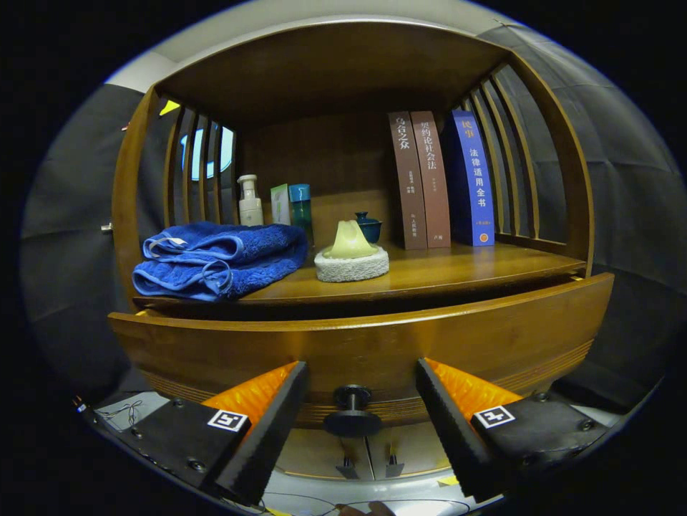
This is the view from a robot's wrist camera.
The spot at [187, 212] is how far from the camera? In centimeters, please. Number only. 32.1
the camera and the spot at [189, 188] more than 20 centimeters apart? Yes.
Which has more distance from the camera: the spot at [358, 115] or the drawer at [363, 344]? spot at [358, 115]
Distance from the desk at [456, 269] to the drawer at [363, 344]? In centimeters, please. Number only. 13.5
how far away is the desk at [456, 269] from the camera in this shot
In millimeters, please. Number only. 209
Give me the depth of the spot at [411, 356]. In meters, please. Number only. 0.128
